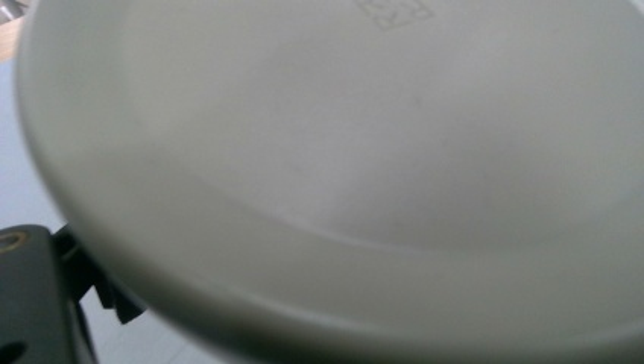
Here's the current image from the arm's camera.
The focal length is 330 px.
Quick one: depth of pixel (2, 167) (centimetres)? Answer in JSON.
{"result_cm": 22.8}
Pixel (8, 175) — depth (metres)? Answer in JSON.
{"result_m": 0.225}
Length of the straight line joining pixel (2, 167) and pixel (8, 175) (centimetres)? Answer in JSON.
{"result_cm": 0.9}
